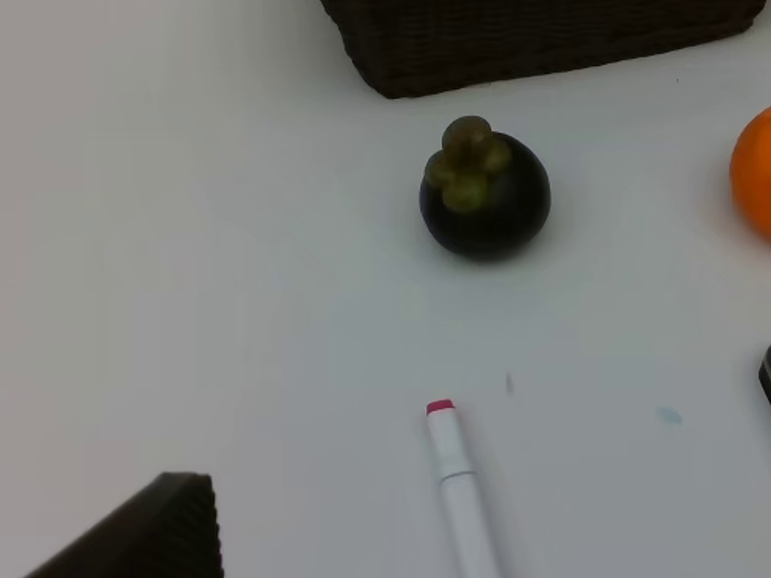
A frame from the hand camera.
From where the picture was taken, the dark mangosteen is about 0.404 m away.
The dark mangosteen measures 0.058 m across.
